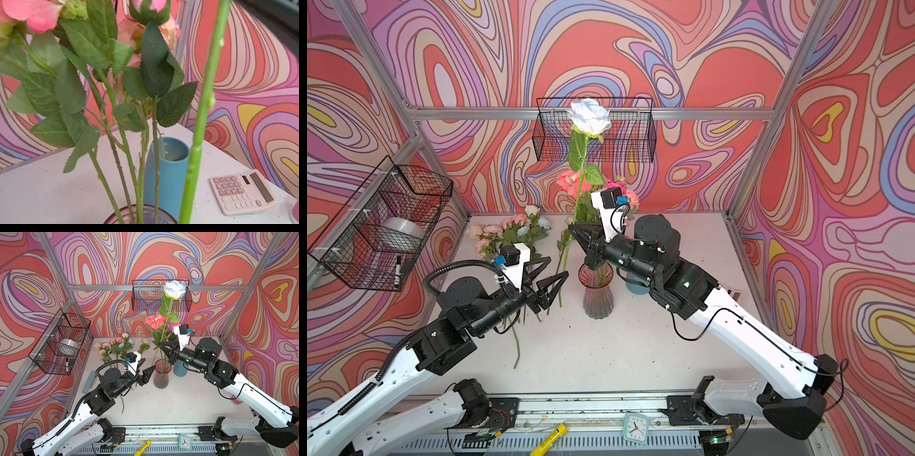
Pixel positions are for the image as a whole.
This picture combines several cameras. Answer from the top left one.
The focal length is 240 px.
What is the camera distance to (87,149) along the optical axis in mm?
235

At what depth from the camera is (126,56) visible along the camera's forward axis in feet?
0.679

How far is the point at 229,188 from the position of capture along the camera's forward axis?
623 mm

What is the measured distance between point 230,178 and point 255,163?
0.188 m

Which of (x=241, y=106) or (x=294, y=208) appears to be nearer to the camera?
(x=294, y=208)

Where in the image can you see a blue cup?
(167, 167)

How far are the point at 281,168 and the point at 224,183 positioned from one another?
22.6 cm

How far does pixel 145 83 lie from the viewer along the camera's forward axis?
0.235m

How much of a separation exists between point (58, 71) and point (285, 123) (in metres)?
0.671

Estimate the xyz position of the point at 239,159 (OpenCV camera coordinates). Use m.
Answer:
(0.326, 0.163, 0.827)

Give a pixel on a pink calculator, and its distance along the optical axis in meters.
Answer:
[243, 191], 0.614 meters

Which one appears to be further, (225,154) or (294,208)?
(225,154)

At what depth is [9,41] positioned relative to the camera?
23.1 centimetres

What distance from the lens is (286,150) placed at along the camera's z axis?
2.286ft

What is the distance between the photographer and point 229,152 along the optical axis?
0.855 meters

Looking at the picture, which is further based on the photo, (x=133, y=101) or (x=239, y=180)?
(x=239, y=180)

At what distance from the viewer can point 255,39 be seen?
0.698 meters

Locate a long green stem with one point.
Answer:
(194, 148)

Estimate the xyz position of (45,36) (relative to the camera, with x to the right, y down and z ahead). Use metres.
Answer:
(-0.099, -0.068, 0.239)

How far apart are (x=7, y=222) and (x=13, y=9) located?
1.473ft
